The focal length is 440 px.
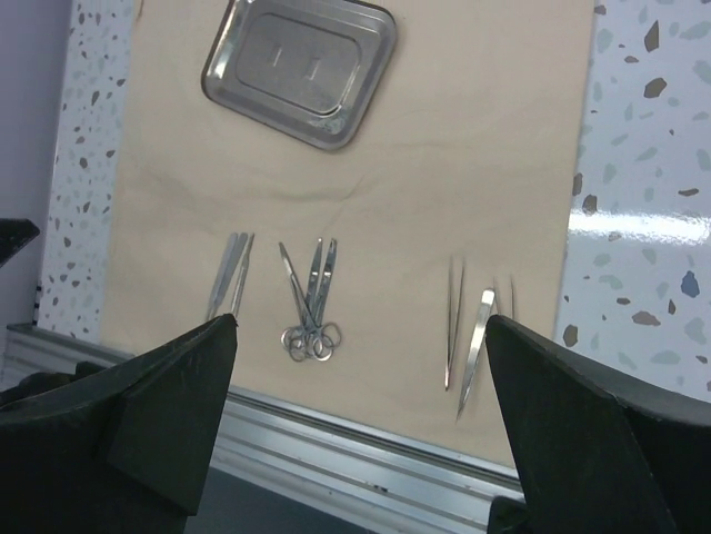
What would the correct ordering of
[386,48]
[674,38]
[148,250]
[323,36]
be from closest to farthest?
[674,38]
[386,48]
[323,36]
[148,250]

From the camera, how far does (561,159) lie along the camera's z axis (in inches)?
15.73

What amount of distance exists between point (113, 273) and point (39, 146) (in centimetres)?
29.3

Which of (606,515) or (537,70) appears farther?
(537,70)

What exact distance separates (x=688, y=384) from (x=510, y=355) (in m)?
0.332

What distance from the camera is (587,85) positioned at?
0.394 meters

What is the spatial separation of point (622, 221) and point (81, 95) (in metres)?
0.775

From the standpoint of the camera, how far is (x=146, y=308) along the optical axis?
23.83 inches

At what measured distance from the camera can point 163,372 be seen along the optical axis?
0.096 m

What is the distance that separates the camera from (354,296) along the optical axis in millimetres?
478

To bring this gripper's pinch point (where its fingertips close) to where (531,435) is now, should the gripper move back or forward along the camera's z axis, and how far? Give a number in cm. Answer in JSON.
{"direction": "back", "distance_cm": 3.9}

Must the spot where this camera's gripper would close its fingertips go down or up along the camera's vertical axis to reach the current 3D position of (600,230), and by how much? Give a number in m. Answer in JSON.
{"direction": "up", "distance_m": 0.056}

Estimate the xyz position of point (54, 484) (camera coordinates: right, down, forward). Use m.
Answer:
(-0.045, 0.031, 0.063)

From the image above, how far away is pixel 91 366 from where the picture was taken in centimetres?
62.9

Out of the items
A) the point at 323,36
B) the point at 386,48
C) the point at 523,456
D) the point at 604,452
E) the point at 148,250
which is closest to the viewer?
the point at 604,452

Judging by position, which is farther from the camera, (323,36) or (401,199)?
(323,36)

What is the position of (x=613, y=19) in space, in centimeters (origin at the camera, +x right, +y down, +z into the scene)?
(22.4, -22.8, 38.8)

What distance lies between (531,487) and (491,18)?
1.476 ft

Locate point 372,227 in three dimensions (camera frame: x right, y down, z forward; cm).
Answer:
(0.9, -5.0, 47.2)

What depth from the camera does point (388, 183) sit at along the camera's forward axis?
1.528 ft

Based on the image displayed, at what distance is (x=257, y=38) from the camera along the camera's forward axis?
21.30 inches

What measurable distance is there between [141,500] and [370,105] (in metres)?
0.456

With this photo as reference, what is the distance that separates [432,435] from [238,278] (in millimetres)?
293

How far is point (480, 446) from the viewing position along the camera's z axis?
41.9cm

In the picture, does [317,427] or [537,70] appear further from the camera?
[317,427]

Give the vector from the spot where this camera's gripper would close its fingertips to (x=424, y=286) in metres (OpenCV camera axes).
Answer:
(0.063, -0.005, 0.297)

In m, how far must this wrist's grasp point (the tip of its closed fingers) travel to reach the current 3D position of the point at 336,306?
0.339
